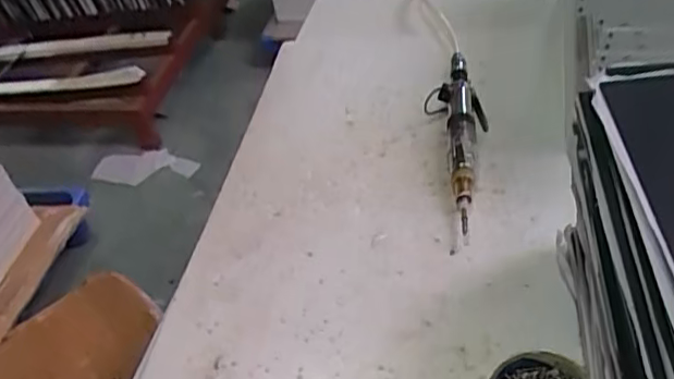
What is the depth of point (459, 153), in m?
0.70
